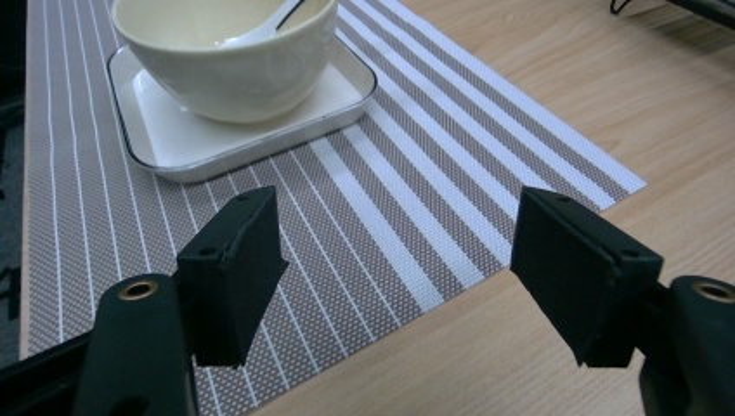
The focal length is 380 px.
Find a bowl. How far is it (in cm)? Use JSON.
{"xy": [241, 84], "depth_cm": 19.0}
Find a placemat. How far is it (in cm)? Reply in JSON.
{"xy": [399, 188], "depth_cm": 20.7}
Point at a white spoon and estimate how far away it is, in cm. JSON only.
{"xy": [274, 21], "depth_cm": 26.1}
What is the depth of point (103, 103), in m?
0.257
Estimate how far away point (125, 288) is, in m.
0.068
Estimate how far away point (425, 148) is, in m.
0.226
